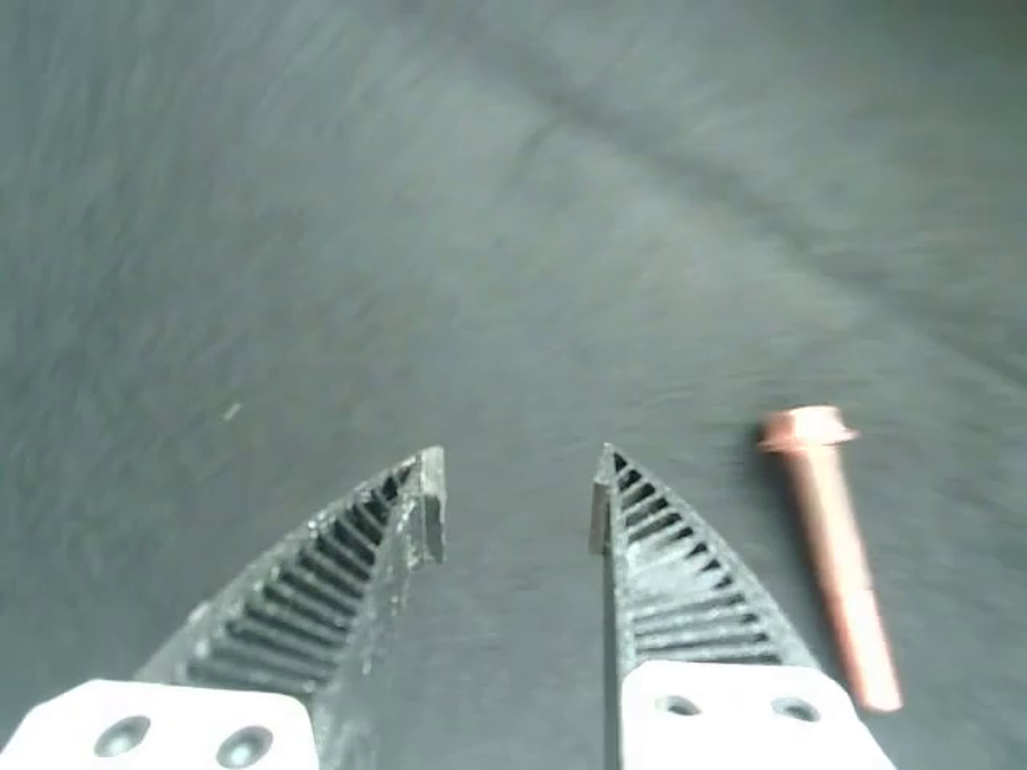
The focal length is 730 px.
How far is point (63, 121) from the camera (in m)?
0.196
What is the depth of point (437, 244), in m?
0.203
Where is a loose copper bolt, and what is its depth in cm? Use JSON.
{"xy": [827, 554], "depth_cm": 18.5}
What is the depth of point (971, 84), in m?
0.242
